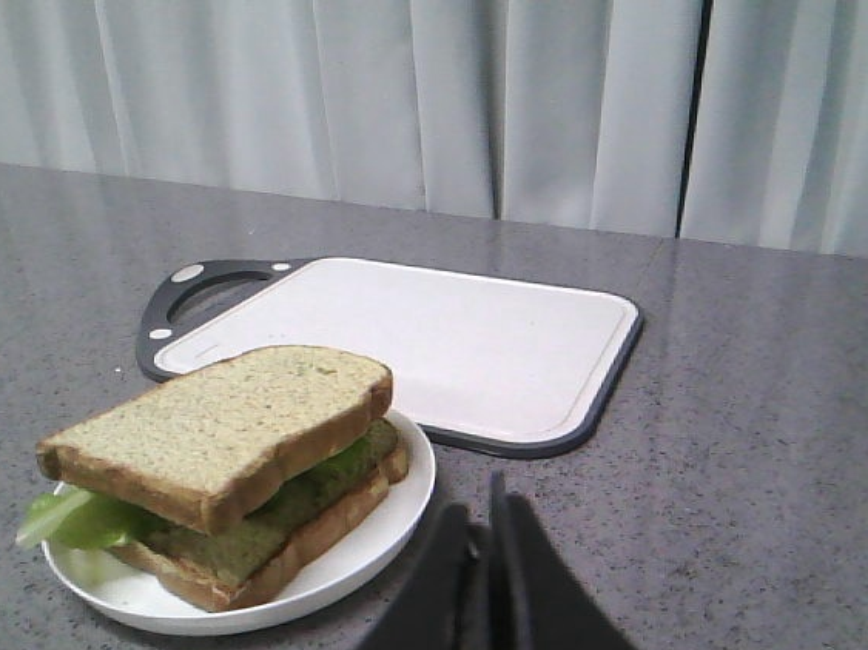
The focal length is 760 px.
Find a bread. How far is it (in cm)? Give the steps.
Location: (207, 445)
Opposite edges: (111, 495), (386, 367)
Size in the image = √((386 − 111)² + (495 − 367)²) = 303 px
Physical size ≈ 13.8 cm
Distance from the camera = focal length × physical size / size in the image = 760 × 13.8 / 303 = 34.6 cm
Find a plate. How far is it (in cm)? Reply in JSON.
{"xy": [122, 592], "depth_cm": 33.3}
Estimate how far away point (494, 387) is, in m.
0.49
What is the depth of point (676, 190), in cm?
75.7
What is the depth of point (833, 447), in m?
0.44
